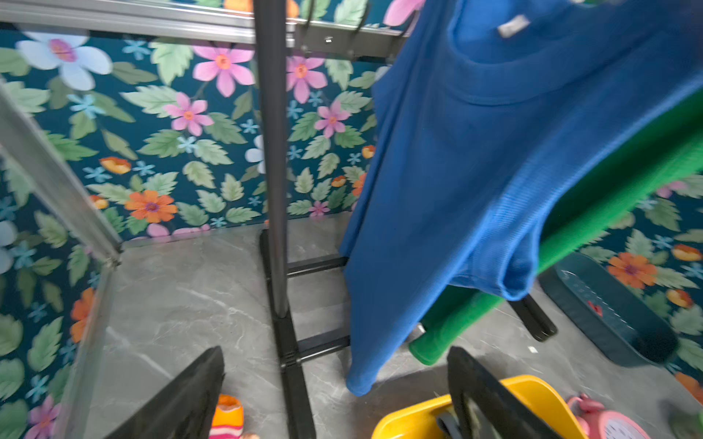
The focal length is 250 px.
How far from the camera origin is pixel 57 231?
0.422 meters

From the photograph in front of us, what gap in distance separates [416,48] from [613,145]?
8.35 inches

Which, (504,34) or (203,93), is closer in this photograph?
(504,34)

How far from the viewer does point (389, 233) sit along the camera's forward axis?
0.348m

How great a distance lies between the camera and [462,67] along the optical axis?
191 millimetres

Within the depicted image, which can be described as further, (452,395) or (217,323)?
(217,323)

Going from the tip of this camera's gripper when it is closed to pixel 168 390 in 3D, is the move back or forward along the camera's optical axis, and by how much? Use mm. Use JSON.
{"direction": "back", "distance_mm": 22}

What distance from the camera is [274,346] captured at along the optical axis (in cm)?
44.7

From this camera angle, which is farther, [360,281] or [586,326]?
[586,326]

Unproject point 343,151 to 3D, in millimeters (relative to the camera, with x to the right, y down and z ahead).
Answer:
(7, -151, 568)

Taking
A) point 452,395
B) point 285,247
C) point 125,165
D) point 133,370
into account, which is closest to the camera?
point 452,395

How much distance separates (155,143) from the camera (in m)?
0.425

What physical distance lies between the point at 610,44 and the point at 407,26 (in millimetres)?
391

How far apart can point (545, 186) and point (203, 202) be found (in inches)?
22.65

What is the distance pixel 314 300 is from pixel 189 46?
0.452 m

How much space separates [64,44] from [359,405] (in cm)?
63.9

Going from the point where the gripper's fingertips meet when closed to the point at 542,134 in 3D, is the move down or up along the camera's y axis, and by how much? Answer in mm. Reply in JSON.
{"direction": "up", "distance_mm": 97}

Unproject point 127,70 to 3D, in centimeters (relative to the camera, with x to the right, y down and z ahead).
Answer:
(-29.7, -19.9, 34.4)

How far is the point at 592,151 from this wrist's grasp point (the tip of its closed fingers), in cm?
15.5

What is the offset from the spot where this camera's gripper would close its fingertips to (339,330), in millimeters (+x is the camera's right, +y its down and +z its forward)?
(-2, 153, 392)

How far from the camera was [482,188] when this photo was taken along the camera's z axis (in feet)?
0.610

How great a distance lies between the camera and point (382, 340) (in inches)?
11.93

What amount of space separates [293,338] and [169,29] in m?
0.465

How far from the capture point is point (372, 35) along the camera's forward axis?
1.272 ft

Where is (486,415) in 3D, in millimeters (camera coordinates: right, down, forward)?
(46, 57, 77)

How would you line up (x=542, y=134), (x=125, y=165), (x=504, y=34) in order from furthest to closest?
(x=125, y=165) → (x=504, y=34) → (x=542, y=134)

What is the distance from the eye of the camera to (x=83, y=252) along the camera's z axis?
472mm
